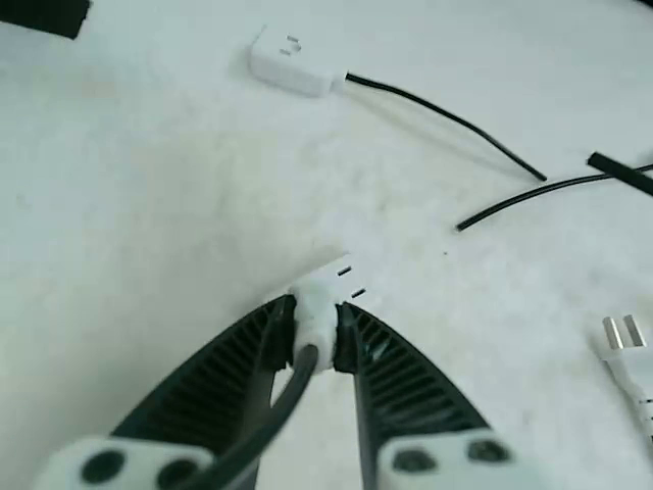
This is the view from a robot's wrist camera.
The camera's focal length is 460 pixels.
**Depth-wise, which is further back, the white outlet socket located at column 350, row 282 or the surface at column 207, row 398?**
The white outlet socket located at column 350, row 282.

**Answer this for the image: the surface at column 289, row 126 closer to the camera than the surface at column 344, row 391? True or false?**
False.

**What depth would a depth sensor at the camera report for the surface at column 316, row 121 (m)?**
0.261 m.

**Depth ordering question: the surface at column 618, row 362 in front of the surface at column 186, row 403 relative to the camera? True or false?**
False.

